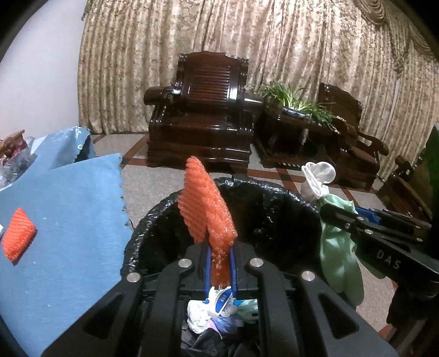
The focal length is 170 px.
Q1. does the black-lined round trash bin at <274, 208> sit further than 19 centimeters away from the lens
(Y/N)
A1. Y.

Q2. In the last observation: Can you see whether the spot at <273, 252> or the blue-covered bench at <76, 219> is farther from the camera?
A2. spot at <273, 252>

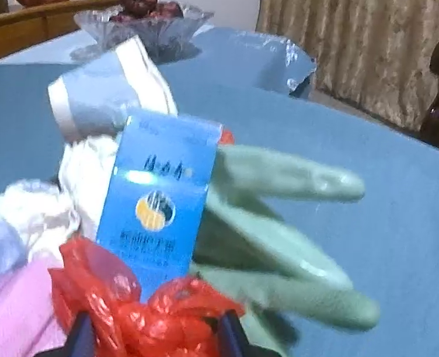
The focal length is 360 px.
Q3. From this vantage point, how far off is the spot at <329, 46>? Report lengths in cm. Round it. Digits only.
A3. 212

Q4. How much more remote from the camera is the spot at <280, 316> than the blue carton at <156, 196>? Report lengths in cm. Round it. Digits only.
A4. 3

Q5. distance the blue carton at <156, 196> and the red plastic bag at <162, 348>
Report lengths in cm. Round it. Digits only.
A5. 8

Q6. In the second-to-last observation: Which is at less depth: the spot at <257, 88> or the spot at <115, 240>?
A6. spot at <115, 240>

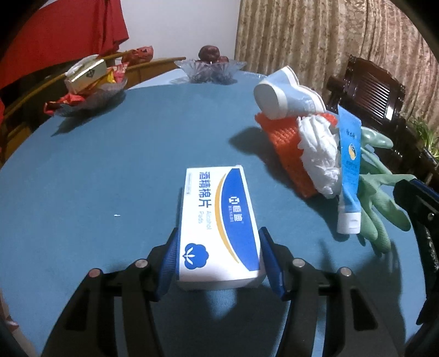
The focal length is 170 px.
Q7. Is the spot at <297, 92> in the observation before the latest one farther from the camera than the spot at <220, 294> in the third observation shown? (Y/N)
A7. Y.

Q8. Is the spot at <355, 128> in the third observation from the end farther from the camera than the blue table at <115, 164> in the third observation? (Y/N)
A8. Y.

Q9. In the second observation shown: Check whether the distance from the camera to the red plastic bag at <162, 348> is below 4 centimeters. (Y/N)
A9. N.

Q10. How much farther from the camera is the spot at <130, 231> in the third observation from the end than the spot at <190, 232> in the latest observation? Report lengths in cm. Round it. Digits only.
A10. 14

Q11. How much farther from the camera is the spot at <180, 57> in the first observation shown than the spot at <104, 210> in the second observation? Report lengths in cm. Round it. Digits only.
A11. 111

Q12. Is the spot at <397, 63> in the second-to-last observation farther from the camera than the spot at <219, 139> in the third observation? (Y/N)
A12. Y.

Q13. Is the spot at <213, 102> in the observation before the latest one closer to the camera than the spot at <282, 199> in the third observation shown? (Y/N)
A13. N.

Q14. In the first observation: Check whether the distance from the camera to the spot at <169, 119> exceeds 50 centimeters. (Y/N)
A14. Y.

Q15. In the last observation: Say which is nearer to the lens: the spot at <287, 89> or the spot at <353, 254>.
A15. spot at <353, 254>

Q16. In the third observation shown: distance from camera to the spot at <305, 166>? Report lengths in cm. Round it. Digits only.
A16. 16

